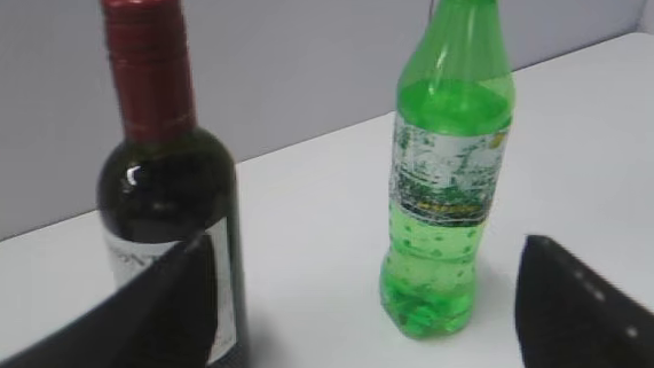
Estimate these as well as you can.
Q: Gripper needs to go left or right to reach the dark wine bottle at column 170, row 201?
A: Should be left.
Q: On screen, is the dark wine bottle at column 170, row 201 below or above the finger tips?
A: In the photo, the dark wine bottle at column 170, row 201 is above the finger tips.
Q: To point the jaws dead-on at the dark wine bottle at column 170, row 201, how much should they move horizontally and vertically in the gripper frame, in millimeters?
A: It's 72 millimeters to the left and 27 millimeters down.
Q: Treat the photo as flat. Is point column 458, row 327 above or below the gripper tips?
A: In the photo, point column 458, row 327 is below the gripper tips.
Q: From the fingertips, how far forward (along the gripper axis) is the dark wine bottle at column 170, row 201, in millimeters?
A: Roughly 86 millimeters ahead of the tips.
